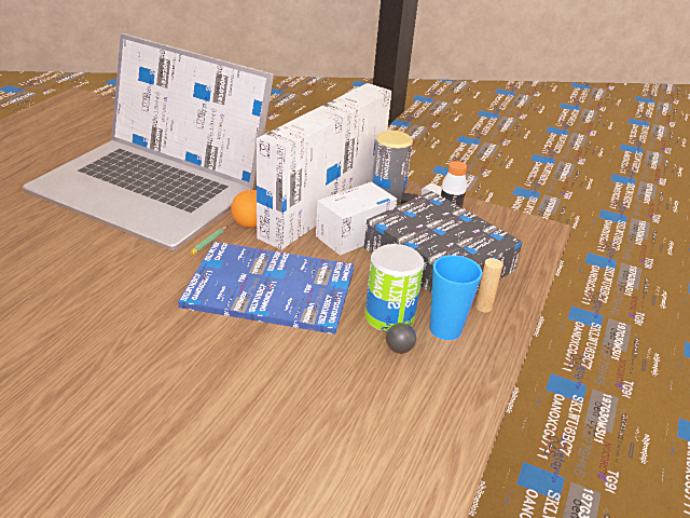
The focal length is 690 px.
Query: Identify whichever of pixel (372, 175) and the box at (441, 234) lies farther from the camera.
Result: pixel (372, 175)
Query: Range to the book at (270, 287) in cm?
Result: 103.6
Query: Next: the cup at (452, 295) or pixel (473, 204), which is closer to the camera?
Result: cup at (452, 295)
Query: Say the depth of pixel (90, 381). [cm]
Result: 87.4
